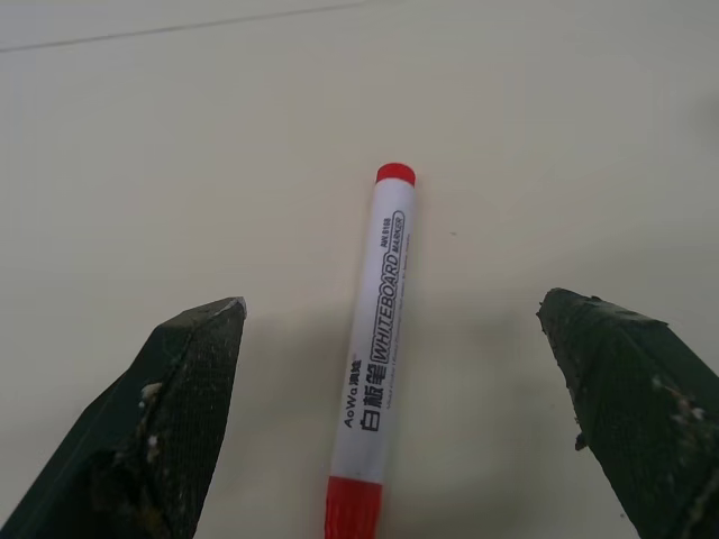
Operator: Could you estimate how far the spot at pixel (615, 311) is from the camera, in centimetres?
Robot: Depth: 8 cm.
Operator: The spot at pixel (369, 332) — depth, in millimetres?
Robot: Estimated at 123 mm.
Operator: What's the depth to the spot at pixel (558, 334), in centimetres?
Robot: It's about 10 cm away.
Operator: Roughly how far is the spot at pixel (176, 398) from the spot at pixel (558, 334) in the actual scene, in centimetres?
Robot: Around 8 cm.
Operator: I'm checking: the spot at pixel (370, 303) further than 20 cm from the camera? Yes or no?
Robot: No.
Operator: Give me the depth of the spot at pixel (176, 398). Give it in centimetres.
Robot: I'd estimate 7 cm.
